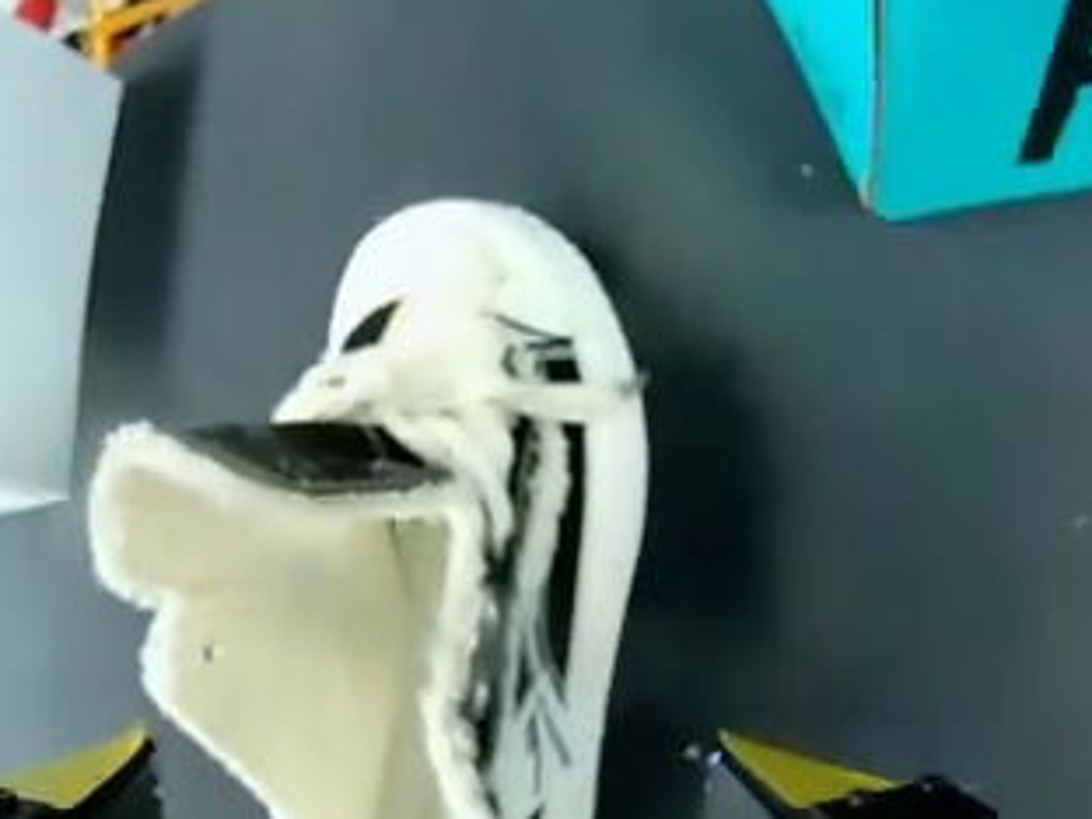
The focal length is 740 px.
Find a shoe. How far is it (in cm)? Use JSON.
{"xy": [379, 572], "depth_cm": 23.9}
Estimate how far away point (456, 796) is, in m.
0.149
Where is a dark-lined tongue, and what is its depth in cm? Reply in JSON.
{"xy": [316, 456], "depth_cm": 15.1}
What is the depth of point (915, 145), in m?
0.160
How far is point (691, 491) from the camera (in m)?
0.223
